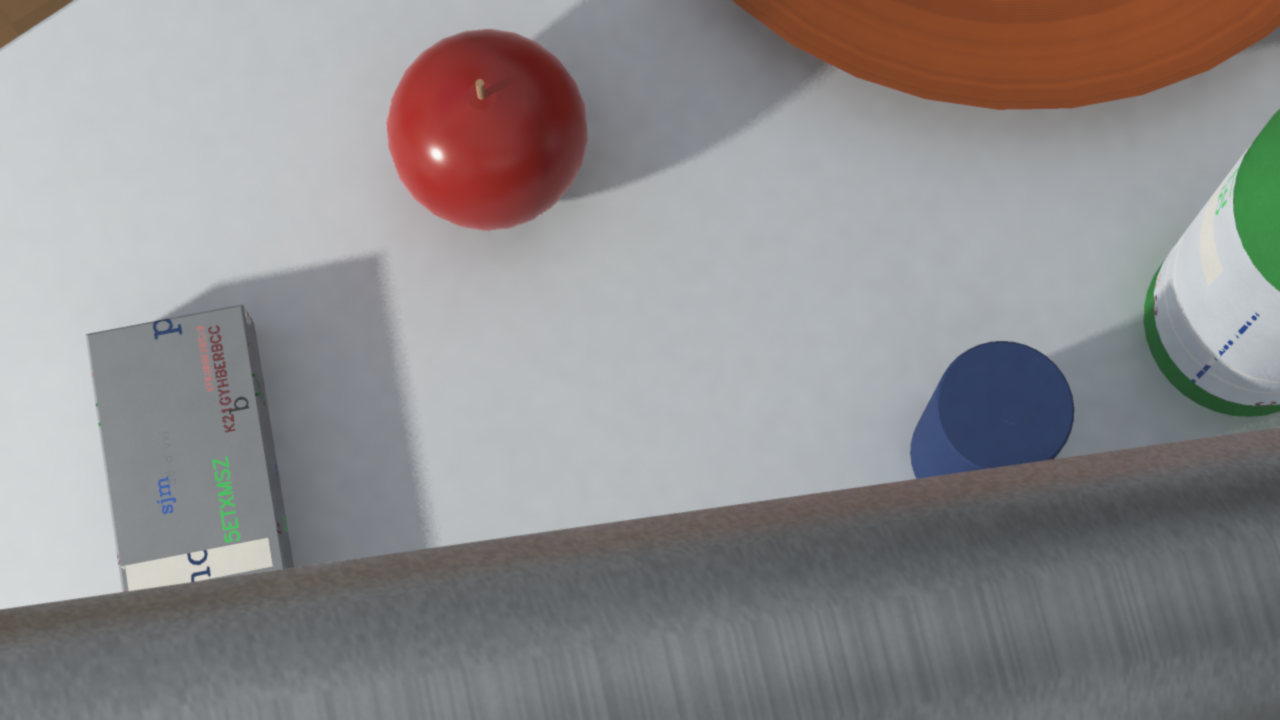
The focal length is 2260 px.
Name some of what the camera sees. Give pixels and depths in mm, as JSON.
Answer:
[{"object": "cylinder", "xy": [993, 412], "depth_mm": 654}]

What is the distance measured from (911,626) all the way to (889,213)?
1.269 feet

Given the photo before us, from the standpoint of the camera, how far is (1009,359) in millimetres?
658

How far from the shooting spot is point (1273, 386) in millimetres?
681

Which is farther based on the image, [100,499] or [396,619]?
[100,499]

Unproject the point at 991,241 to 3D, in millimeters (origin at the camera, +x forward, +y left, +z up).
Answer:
(733, -114, 38)

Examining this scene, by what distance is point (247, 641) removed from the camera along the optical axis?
332 millimetres

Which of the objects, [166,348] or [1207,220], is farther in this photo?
[166,348]

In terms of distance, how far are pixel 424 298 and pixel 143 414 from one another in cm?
9.7

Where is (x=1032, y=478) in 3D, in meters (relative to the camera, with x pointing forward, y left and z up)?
(0.394, -0.068, -0.021)

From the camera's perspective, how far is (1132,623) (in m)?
0.375

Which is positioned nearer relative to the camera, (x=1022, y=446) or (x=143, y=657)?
(x=143, y=657)

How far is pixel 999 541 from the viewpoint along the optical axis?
376 mm

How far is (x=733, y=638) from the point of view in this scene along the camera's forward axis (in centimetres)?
35.1

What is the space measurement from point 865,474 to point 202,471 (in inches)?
8.10

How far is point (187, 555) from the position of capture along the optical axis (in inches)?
26.85

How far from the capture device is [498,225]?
70.5 centimetres

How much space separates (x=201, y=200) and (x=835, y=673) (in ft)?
1.414
